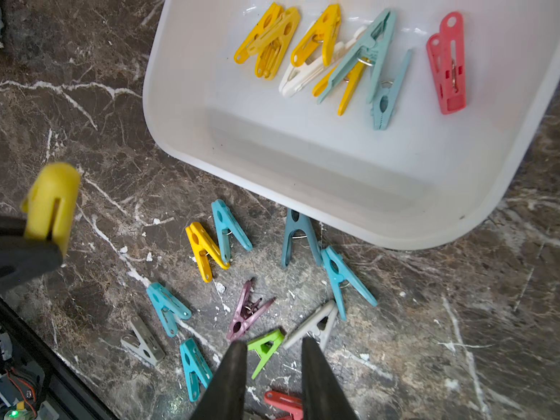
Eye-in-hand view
<question>Which way and how far, horizontally and vertically, to line the fingers up with the yellow clothespin at (51, 201)? In cm, please. Leave out the unit. Count right and up as positive.</question>
<answer>(-9.3, 4.7)</answer>
<question>What's the along-axis gap between the gripper tips and the yellow clothespin at (51, 201)? In cm, please. Leave out the unit.</question>
<answer>2.9</answer>
<question>What's the forward offset of the green clothespin at (264, 347) from the fingertips along the tool axis? In cm, please. Leave out the unit.</question>
<answer>8.6</answer>
<question>In this image, how far are the gripper's fingertips from the white storage box at (302, 157)? In cm, please. Leave out the unit.</question>
<answer>15.6</answer>
<question>left/right distance from the fingertips to the green clothespin at (264, 347)
In cm, please. Leave out the unit. Use signs: + is right.</question>
<answer>-0.9</answer>
